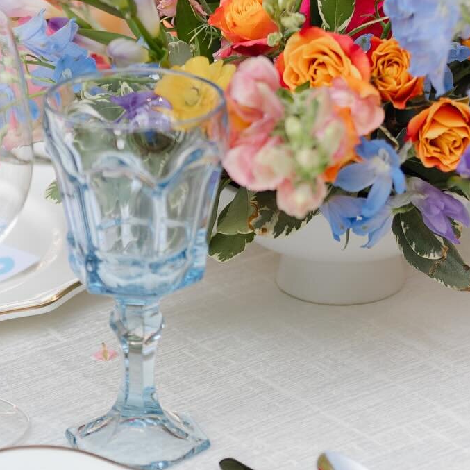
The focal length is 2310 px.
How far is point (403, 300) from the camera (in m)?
1.136
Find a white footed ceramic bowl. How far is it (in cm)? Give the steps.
Pixel: (336, 266)
Opposite edges: (256, 239), (405, 278)
Span in pixels = √((405 - 256)² + (278 - 239)²) = 154 px
True span ≈ 7.5 cm
Distance from the camera = focal length × true span / span in pixels = 2310 × 7.5 / 154 = 112.5 cm
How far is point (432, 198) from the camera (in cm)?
102.1
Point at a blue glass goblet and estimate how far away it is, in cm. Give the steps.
Pixel: (137, 229)
Opposite edges: (137, 71), (139, 467)
Span in pixels = √((139 - 137)² + (467 - 71)²) = 396 px
True span ≈ 16.3 cm
Distance from the camera = focal length × true span / span in pixels = 2310 × 16.3 / 396 = 95.1 cm
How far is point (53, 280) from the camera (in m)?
1.141
